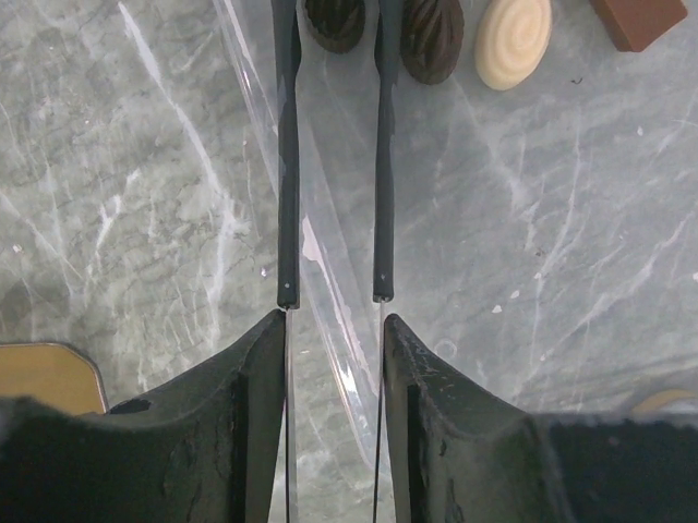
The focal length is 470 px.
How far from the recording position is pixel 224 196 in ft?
0.687

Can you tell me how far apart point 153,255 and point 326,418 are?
11.7 centimetres

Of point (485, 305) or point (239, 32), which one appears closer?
point (239, 32)

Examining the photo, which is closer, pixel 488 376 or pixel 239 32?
pixel 239 32

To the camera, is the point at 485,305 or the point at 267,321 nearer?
the point at 267,321

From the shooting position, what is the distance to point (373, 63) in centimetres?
19.2

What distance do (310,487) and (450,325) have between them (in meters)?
0.119

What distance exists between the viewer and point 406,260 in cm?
21.5

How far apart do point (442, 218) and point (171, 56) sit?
0.132 meters

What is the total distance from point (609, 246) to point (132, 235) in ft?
0.712

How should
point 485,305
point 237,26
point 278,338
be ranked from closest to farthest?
point 278,338 → point 237,26 → point 485,305

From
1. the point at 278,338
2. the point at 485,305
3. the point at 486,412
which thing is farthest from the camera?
the point at 485,305

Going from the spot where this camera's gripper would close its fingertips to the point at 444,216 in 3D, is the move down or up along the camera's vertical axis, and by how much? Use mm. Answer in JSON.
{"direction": "up", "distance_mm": 38}

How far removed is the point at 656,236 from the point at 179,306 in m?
0.223

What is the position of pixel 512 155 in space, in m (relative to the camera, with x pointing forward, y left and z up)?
(0.201, -0.070, 0.046)

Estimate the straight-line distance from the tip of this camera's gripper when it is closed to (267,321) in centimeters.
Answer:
2.8

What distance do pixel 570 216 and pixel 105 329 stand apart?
0.225m

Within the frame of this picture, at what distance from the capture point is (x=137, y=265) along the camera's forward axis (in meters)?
0.220

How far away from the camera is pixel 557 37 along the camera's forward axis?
0.187m

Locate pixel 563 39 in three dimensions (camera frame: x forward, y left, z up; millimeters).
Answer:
(188, -86, 89)

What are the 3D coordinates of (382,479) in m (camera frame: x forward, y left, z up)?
(0.251, -0.018, -0.117)

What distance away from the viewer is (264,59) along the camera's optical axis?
19.3 centimetres

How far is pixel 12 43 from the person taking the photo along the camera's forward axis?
0.193 meters

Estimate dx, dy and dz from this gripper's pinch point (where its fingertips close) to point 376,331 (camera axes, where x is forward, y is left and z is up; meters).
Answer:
(0.077, -0.017, -0.015)

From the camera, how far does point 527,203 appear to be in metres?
0.207

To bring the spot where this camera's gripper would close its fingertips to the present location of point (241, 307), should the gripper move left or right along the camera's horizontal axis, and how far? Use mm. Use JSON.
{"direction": "left", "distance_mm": 47}

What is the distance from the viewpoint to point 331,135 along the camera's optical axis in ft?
0.658
